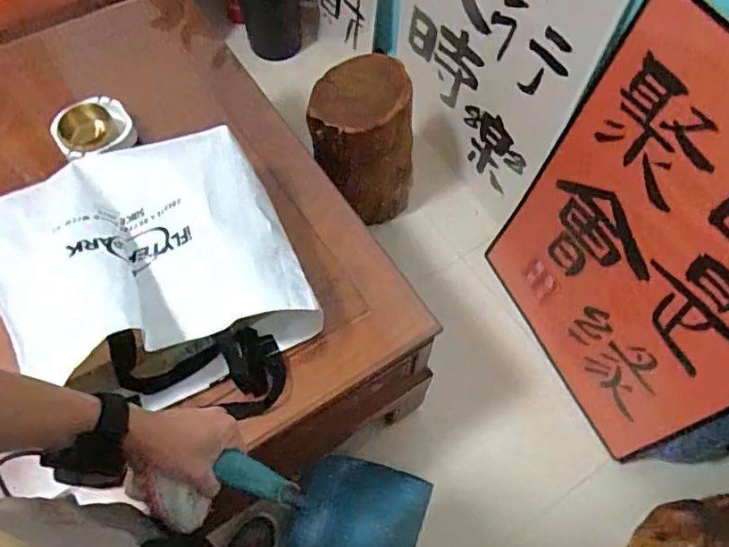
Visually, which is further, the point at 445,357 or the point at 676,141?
the point at 445,357

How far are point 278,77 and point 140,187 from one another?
1.063 meters

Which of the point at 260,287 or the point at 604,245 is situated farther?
the point at 604,245

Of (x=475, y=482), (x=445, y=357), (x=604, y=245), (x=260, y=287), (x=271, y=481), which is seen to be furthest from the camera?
(x=445, y=357)

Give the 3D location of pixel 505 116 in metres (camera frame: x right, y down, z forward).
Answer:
(0.328, -0.365, 1.283)

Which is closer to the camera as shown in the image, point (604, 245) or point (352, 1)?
point (604, 245)

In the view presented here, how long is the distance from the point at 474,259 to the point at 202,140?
0.815 metres

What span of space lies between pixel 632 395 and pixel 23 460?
42.41 inches

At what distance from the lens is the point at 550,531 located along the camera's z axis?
1.186 meters

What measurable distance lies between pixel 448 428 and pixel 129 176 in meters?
0.916

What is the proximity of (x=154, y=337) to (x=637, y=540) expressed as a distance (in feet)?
3.310

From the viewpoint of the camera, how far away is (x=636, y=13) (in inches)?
33.99

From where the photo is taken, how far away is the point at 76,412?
449 millimetres

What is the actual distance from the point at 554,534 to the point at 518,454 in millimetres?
178

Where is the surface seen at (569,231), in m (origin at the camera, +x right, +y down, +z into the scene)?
(0.436, -0.088, 1.170)

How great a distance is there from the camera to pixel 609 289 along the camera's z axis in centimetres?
112.3

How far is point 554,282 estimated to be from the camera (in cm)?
125.4

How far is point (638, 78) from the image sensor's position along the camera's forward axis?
90.2 centimetres

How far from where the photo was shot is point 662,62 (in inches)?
33.39

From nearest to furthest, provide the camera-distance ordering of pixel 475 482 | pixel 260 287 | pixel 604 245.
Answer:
1. pixel 260 287
2. pixel 604 245
3. pixel 475 482

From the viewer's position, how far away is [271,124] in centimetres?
102.6

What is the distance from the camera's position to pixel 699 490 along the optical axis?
113.5 cm

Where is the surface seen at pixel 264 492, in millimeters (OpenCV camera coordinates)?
(-95, 209, 538)
